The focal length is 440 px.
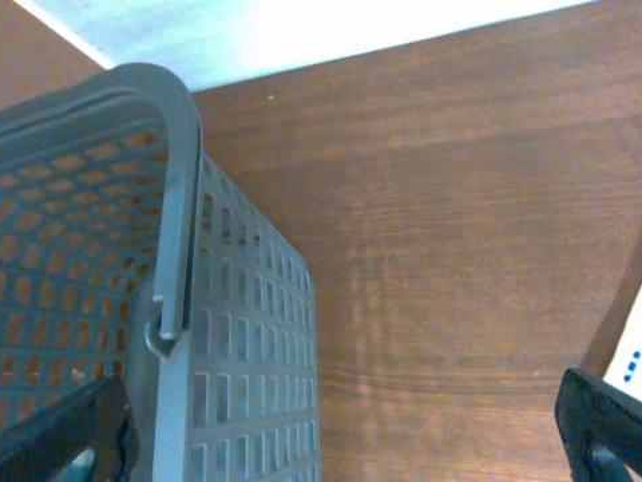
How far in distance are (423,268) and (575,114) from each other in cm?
22.7

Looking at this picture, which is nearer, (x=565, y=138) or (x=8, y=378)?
(x=8, y=378)

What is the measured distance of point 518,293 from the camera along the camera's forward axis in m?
0.408

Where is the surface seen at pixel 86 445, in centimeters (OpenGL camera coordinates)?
(-4.4, -3.8, -8.3)

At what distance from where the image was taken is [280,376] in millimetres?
346

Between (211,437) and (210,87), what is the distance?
56.5cm

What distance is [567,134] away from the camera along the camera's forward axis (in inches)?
17.11

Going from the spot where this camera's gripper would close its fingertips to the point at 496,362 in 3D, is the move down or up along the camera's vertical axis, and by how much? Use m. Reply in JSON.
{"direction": "down", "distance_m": 0.080}

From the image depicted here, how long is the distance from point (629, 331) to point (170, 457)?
37.4 centimetres

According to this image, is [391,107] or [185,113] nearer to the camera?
[185,113]

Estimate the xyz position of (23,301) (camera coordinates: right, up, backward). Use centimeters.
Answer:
(-28.0, -5.8, -42.4)

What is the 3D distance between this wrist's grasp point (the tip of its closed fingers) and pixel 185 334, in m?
0.133

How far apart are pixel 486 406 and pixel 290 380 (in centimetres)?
18.1

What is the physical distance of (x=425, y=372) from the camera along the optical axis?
0.420 m

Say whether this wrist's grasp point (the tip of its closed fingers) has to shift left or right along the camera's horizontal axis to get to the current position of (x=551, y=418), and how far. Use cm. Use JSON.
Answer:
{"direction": "right", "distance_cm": 19.7}

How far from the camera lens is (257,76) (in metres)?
0.642

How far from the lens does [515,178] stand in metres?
0.443

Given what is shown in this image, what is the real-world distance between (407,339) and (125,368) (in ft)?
1.123

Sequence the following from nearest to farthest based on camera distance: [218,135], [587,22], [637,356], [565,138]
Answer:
[637,356] → [565,138] → [587,22] → [218,135]

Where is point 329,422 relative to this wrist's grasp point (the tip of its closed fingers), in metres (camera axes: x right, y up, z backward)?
(0.005, -0.152, -0.349)

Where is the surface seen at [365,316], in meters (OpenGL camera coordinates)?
(0.049, -0.081, -0.463)

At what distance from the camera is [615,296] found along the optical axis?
14.69 inches

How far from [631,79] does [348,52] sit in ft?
1.101

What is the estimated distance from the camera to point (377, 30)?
0.541m

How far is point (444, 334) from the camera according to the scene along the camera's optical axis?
42.4 centimetres

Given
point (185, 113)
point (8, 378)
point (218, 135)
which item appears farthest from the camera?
point (218, 135)

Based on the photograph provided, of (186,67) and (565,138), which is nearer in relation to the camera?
(565,138)
